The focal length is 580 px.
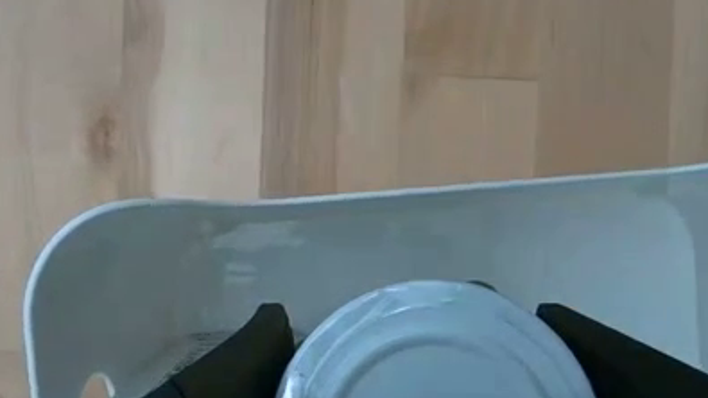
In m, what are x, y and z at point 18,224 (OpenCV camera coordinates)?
(-0.111, 0.009, 0.192)

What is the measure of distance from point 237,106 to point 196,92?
0.047 ft

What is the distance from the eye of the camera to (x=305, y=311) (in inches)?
7.41

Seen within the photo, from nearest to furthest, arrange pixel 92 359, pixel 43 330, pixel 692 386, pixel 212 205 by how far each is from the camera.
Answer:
pixel 692 386 → pixel 43 330 → pixel 92 359 → pixel 212 205

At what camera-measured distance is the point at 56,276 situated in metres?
0.117

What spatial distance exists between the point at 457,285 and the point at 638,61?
0.510 ft

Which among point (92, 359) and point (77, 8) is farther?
point (77, 8)

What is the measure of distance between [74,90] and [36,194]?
0.120 ft

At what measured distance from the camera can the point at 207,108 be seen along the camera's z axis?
19.4 centimetres

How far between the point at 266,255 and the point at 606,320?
11.3 cm

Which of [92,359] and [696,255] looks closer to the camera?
[92,359]

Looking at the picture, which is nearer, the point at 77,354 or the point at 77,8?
the point at 77,354

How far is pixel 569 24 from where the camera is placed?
198mm

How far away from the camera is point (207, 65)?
0.636ft

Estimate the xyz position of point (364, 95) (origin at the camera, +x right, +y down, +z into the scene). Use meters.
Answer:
(0.004, -0.034, 0.195)

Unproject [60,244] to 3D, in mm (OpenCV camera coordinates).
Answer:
(-57, 9, 113)

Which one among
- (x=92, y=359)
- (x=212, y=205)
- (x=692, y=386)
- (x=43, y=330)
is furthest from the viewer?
(x=212, y=205)

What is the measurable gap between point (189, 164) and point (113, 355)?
0.069 metres

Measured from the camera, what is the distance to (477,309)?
7.7 cm

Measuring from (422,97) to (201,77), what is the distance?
0.073m

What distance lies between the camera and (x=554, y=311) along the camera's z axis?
3.82 inches

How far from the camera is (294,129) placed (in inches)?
7.66

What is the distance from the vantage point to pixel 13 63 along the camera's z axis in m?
0.192
